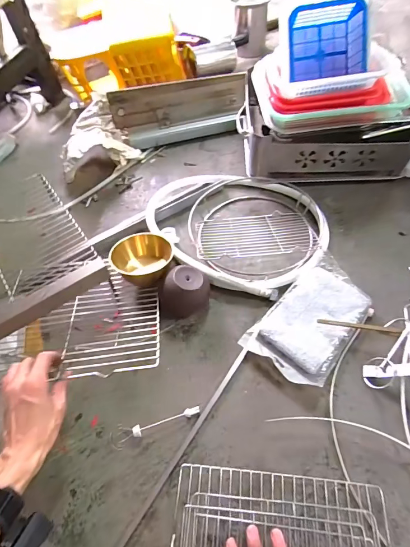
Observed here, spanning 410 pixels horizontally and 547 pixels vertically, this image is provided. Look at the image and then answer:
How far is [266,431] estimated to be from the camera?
1.723 ft

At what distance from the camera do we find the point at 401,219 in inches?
29.60

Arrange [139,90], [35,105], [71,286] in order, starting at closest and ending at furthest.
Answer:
[71,286], [139,90], [35,105]

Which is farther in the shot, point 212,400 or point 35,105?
point 35,105

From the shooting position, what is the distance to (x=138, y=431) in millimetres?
525

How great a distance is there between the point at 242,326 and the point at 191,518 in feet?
1.026

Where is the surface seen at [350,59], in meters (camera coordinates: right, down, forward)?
(0.304, -0.445, 0.683)

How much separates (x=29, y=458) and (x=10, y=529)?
6.8 centimetres

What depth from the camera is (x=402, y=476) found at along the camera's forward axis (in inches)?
19.02

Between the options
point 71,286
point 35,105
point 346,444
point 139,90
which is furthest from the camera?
point 35,105

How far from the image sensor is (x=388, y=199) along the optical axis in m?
0.798

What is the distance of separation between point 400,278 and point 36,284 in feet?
2.272

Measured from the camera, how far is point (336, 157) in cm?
75.9

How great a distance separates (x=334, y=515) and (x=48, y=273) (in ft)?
1.946

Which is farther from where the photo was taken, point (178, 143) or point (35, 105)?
point (35, 105)

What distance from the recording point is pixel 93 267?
1.900ft

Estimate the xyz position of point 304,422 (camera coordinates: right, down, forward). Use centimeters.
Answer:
(16.1, 24.0, 52.9)

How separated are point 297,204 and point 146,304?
0.425m

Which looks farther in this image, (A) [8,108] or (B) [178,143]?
(A) [8,108]

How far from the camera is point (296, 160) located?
2.539 ft

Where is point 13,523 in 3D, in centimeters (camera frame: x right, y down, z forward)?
(-21.2, 27.6, 36.3)

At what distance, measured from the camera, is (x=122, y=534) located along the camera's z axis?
465 millimetres

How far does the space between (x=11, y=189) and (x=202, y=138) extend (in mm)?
574
